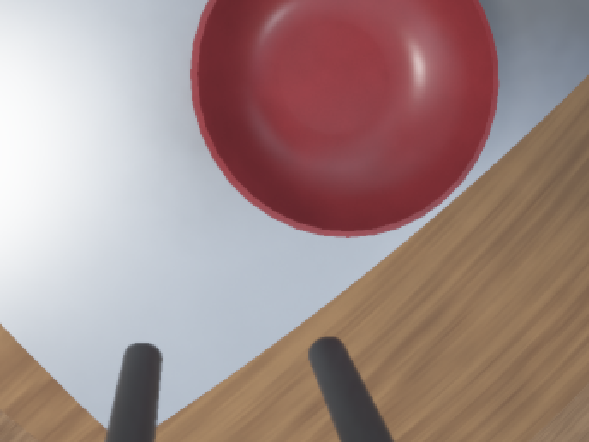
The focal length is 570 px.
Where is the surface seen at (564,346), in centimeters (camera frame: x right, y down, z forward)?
(18.5, 8.6, 35.1)

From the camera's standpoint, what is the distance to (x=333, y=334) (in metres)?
0.317

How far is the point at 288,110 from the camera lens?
0.276m

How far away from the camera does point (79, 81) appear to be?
25.8 centimetres

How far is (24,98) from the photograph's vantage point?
0.838 ft

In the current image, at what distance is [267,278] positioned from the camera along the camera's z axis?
0.300 metres

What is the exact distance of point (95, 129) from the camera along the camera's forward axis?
266 mm

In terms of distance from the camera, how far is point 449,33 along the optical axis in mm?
261

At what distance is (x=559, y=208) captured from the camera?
0.323m

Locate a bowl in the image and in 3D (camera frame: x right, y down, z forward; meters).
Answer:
[345, 77], at (0.026, -0.071, 0.276)
